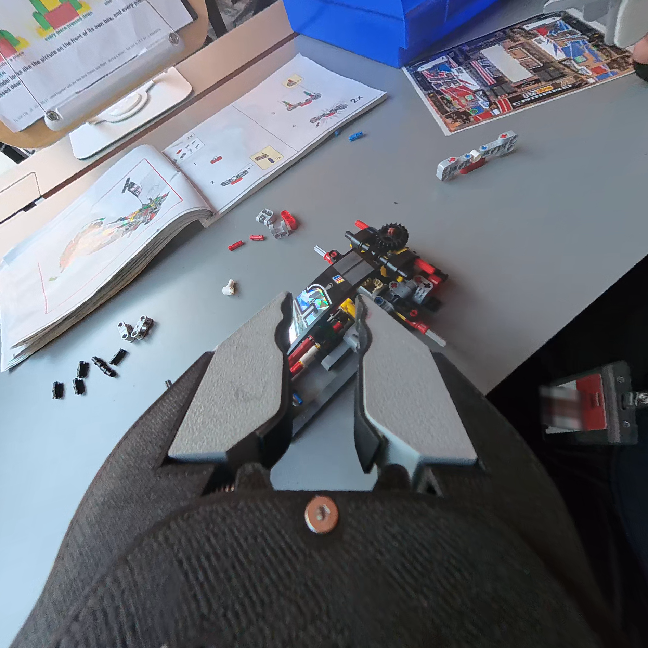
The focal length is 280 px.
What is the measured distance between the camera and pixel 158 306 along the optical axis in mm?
279

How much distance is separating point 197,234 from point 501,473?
1.106 feet

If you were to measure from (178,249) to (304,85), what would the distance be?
298mm

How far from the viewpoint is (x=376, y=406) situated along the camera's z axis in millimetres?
75

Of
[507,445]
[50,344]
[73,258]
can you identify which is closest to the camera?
[507,445]

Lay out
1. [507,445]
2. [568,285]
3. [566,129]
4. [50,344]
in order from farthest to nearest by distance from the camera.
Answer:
[50,344] → [566,129] → [568,285] → [507,445]

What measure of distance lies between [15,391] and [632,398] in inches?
19.12

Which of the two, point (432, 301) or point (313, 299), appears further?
point (432, 301)

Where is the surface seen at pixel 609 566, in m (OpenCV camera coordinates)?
(0.208, 0.176, 0.200)

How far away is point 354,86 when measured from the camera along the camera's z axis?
355 millimetres

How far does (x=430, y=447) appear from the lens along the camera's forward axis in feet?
0.213

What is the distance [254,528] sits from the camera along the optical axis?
0.048 metres

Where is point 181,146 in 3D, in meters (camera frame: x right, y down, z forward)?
(-0.199, -0.247, 0.385)

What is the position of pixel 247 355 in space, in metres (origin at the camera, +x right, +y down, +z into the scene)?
(-0.025, 0.010, 0.092)

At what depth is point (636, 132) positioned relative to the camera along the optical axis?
0.235 metres

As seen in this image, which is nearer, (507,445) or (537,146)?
(507,445)

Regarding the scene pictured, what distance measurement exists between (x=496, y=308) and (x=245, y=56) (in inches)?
23.22

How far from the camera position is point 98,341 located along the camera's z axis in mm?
277

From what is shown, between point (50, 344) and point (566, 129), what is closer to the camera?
point (566, 129)

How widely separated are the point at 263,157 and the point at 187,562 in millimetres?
377

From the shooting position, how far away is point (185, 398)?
3.04 inches

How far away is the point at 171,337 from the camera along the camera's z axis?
258mm

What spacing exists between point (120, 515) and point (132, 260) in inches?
11.87
